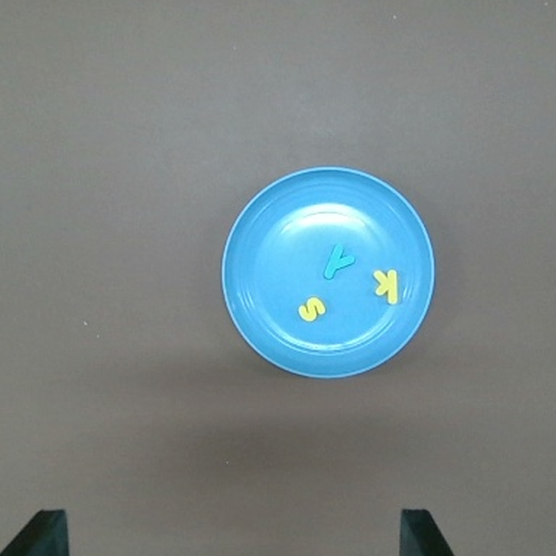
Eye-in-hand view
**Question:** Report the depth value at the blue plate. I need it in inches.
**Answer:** Its depth is about 21.2 inches.

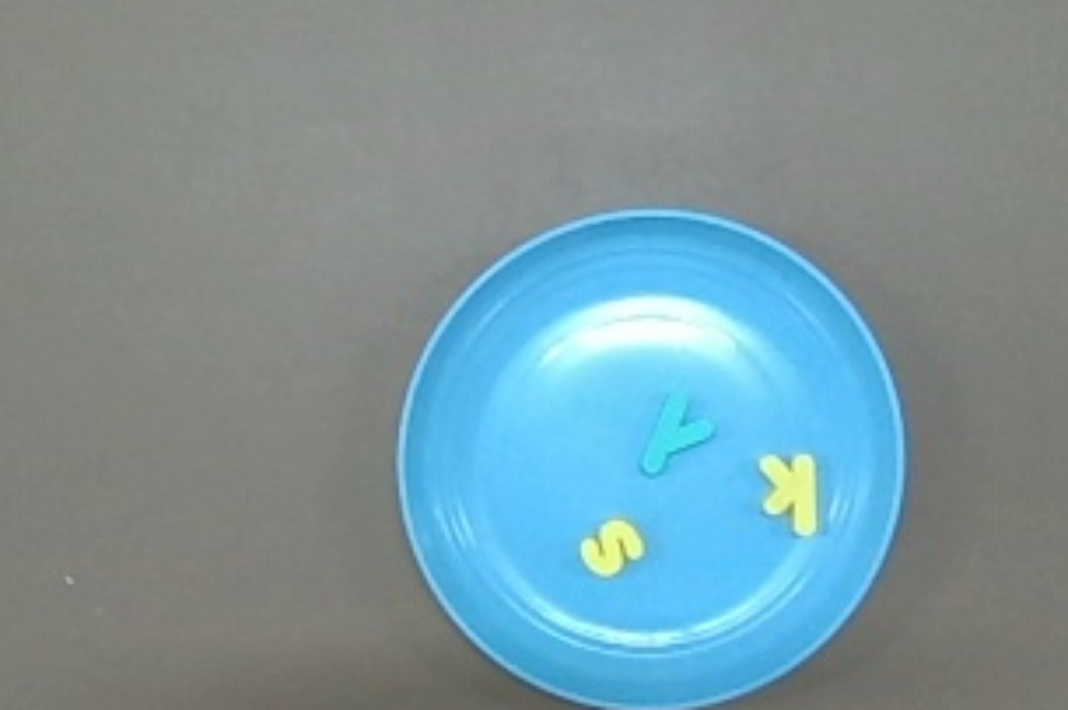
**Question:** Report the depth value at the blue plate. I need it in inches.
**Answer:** Its depth is about 21.5 inches.

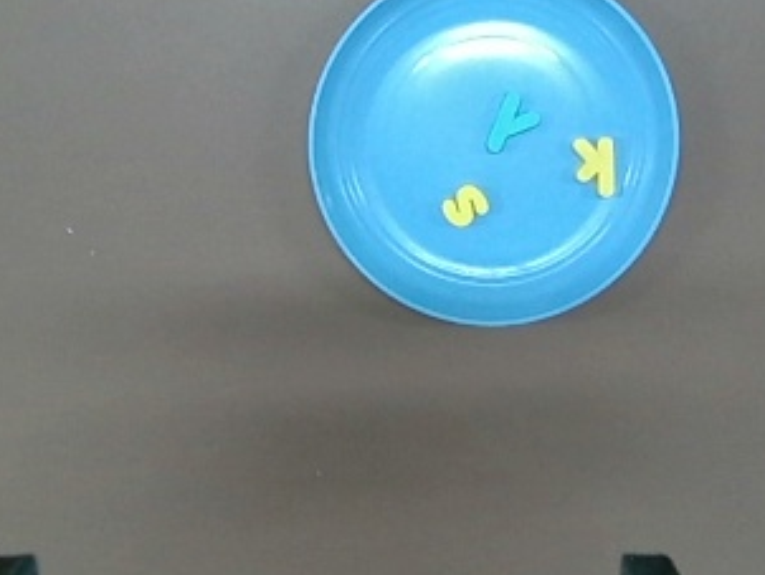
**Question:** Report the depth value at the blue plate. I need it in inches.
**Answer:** Its depth is about 21.2 inches.

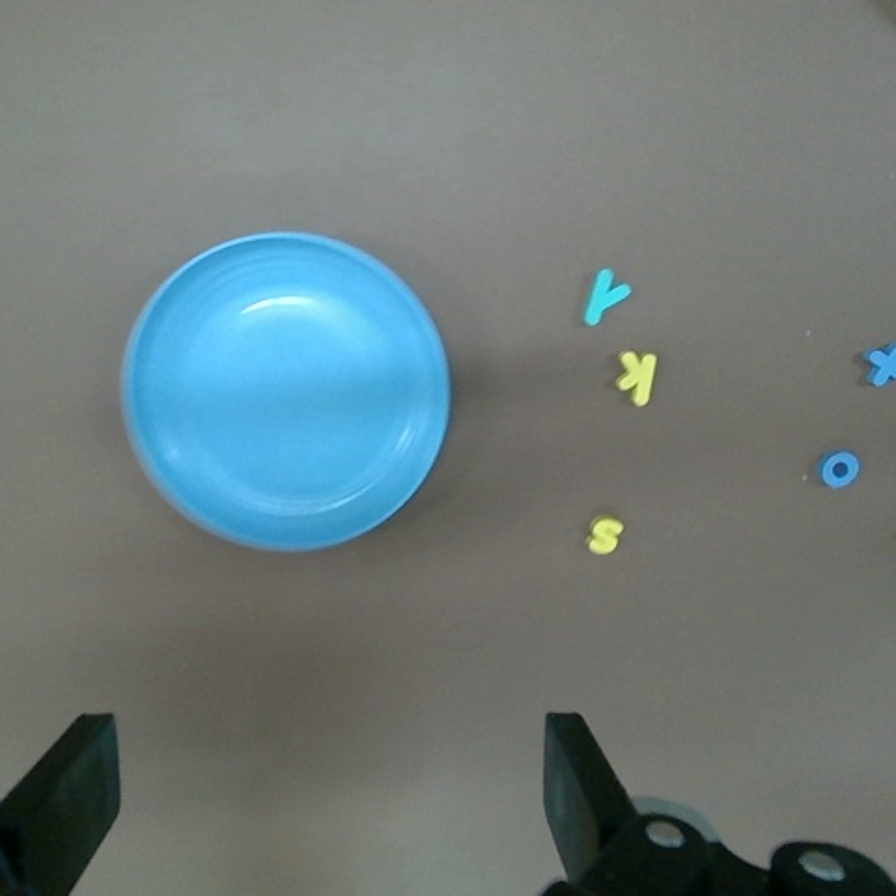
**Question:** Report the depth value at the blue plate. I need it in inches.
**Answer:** Its depth is about 18.0 inches.

